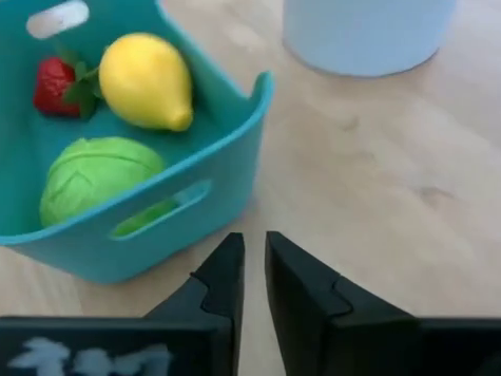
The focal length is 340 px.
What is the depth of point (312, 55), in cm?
19.5
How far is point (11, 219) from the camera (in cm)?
12.4
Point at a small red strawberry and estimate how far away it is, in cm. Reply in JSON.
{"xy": [64, 96], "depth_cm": 18.7}
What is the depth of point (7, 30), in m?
0.178
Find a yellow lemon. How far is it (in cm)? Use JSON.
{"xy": [145, 74], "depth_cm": 15.7}
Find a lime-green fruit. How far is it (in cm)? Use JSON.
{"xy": [102, 166], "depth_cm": 12.5}
